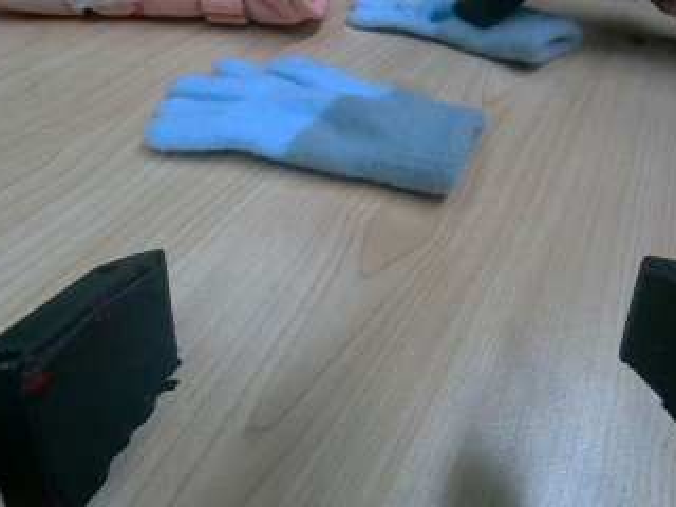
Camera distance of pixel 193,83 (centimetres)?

20.1 cm

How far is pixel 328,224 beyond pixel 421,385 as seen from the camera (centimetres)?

3.9 cm

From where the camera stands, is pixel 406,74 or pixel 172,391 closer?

pixel 172,391

